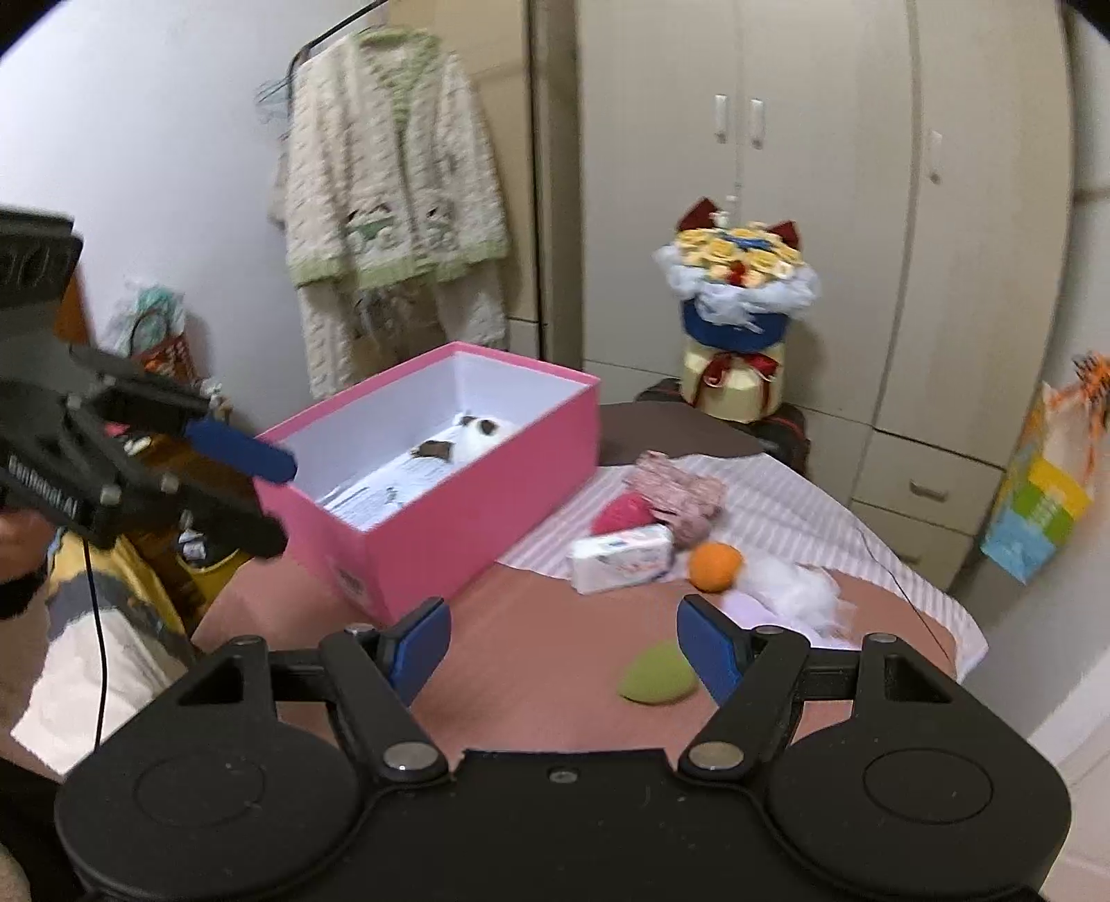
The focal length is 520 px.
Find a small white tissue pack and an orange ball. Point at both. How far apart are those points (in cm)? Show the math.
Small white tissue pack: at (621, 559), depth ≈ 40.3 cm
Orange ball: at (715, 566), depth ≈ 39.7 cm
Gap across the image ≈ 7.5 cm
Depth gap = 40.3 - 39.7 = 0.6 cm
Straight-line distance = √(gap across the image² + depth gap²) = √(7.5² + 0.6²) = 7.5 cm
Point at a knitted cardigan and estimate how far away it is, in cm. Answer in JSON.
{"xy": [389, 188], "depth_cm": 96.5}
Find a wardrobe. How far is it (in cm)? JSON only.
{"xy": [819, 174], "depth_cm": 75.4}
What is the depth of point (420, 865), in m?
0.04
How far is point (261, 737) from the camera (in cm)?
5.4
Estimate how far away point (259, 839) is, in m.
0.04
